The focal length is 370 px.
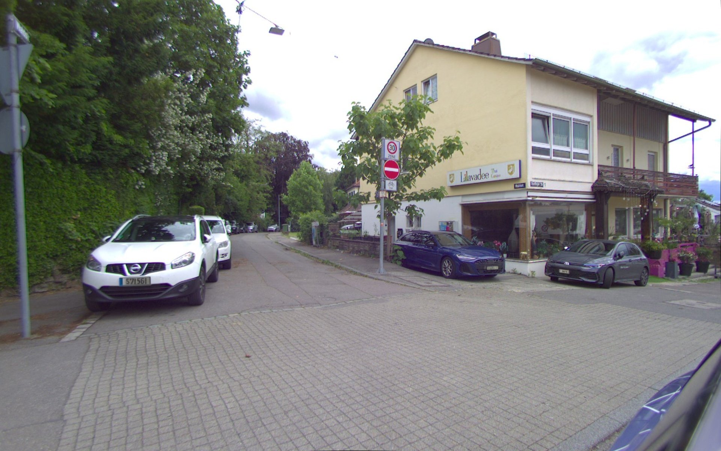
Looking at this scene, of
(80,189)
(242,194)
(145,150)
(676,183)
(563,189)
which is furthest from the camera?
(242,194)

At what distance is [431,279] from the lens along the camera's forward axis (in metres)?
10.4

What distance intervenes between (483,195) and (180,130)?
472 inches

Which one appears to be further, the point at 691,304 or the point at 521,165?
the point at 521,165

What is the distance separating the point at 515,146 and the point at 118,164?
40.6 ft

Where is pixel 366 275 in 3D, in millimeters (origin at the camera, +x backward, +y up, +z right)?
(-10857, -1515, 309)

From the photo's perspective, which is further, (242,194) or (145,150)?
(242,194)

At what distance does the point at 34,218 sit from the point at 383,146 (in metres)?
8.51

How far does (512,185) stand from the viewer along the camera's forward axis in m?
13.4

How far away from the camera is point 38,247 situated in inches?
292

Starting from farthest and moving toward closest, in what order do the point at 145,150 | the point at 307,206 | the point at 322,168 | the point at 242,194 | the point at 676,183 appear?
the point at 322,168
the point at 242,194
the point at 307,206
the point at 676,183
the point at 145,150

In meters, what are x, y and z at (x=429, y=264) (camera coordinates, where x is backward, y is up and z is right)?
(-12.53, -1.40, 2.49)

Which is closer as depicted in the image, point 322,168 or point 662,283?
point 662,283

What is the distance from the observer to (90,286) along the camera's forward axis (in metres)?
5.79

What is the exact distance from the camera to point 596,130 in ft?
57.9

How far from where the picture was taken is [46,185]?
748 cm

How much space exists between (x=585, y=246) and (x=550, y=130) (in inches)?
167

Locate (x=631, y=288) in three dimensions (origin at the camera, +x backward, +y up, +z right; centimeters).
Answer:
(-1090, -190, 807)

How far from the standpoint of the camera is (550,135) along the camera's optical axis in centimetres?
1360

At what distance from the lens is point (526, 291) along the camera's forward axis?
9303 mm

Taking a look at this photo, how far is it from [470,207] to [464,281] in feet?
18.0

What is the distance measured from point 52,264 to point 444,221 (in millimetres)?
13148

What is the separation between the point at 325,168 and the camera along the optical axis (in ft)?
201
